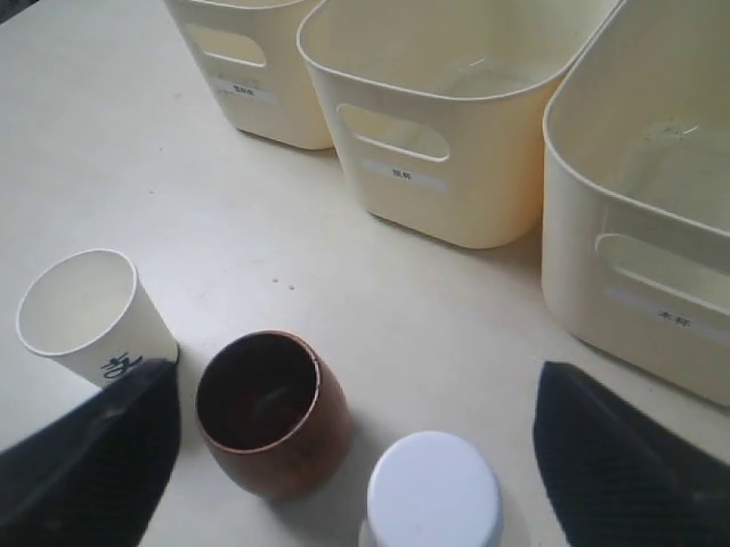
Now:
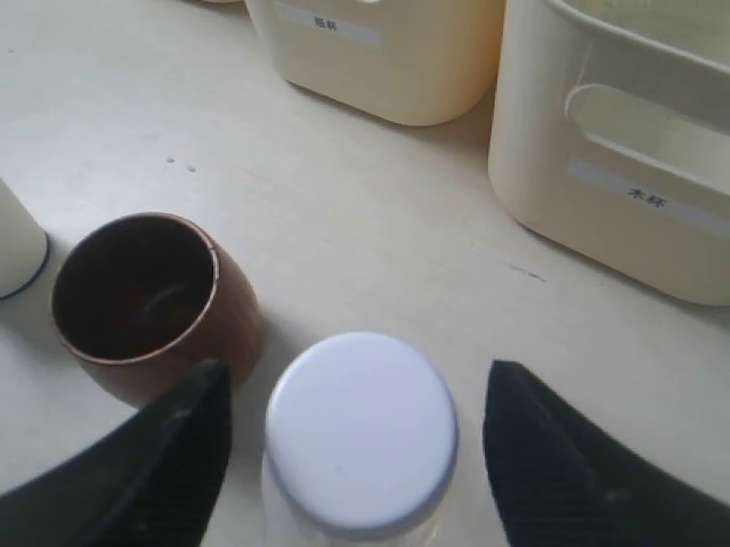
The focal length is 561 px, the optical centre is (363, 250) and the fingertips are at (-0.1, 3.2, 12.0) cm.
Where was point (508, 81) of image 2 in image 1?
[550, 228]
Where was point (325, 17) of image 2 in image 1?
[402, 170]
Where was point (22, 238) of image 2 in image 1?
[163, 348]
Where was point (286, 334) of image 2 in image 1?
[368, 432]
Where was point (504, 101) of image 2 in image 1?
[547, 239]
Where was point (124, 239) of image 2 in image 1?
[247, 353]
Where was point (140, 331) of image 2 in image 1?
[253, 427]
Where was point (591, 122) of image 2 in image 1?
[617, 258]
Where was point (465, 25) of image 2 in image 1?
[514, 177]
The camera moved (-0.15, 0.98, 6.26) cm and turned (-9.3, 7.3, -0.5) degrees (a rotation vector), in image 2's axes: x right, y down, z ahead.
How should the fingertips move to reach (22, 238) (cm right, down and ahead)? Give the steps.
Match in image 1: (163, 348)
Lens distortion: small
Without the rotation = (163, 348) rotated by (9.3, -7.3, 0.5) degrees = (81, 257)
Parallax in x = 81 - 22 = 59 px
Pixels from centre = 81 - 363 = -282 px
Depth = (focal length * move right - pixels from centre * move ahead) / parallax = (561 * (-0.15) - (-282) * 6.26) / 59 = (-84.15 - (-1765.32)) / 59 = 1681.17 / 59 = 28.5 cm
Right of the camera: about -17.1 cm
Down from the camera: about -0.6 cm
Offset = (right, down, depth) - fingertips = (-17.1, -0.6, 28.5) - (-0.1, 3.2, 12.0) = (-17.0, -3.8, 16.5) cm
Would closing now pinch that exact spot? no
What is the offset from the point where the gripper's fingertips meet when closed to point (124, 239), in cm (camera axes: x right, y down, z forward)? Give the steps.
Match in image 1: (247, 353)
Lens distortion: small
Without the rotation = (247, 353) rotated by (9.3, -7.3, 0.5) degrees = (172, 261)
Parallax in x = 172 - 124 = 48 px
Pixels from centre = 172 - 363 = -191 px
Depth = (focal length * move right - pixels from centre * move ahead) / parallax = (561 * (-0.15) - (-191) * 6.26) / 48 = (-84.15 - (-1195.66)) / 48 = 1111.51 / 48 = 23.2 cm
Right of the camera = (x - centre x) * depth / focal length = (124 - 363) * 23.2 / 561 = -9.9 cm
Down from the camera = (y - centre y) * depth / focal length = (239 - 250) * 23.2 / 561 = -0.5 cm
Offset = (right, down, depth) - fingertips = (-9.9, -0.5, 23.2) - (-0.1, 3.2, 12.0) = (-9.8, -3.7, 11.2) cm
Would closing now pinch that exact spot? no
